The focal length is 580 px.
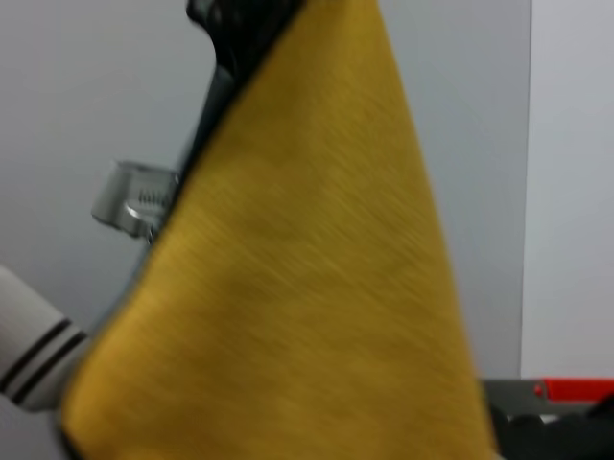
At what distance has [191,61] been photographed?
73.4cm

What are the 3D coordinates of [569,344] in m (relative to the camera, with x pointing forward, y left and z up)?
(0.772, -0.337, -0.149)

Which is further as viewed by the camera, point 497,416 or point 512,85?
point 512,85

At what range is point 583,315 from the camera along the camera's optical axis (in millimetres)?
756

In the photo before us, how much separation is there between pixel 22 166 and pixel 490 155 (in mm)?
612

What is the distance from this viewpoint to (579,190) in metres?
0.786

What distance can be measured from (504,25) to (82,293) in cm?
69.4

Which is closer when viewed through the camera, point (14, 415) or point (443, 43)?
point (14, 415)

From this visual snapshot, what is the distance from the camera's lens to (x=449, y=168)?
816 millimetres

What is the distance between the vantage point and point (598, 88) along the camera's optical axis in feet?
2.551

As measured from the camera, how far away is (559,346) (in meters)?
0.785

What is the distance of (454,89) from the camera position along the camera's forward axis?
32.74 inches

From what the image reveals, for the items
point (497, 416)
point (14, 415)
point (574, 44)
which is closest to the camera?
point (497, 416)

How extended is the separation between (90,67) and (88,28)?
0.048 m

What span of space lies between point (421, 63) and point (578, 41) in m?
0.220

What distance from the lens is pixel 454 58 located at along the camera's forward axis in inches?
32.90

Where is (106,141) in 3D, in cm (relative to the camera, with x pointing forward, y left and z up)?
(69.7, 24.6, 10.8)

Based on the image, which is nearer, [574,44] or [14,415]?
[14,415]

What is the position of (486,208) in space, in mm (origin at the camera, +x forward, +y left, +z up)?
(828, -246, 33)

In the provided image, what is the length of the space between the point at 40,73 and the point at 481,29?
59.9 centimetres

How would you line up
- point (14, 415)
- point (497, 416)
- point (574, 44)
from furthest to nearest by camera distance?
point (574, 44) > point (14, 415) > point (497, 416)

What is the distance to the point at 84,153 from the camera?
0.689m
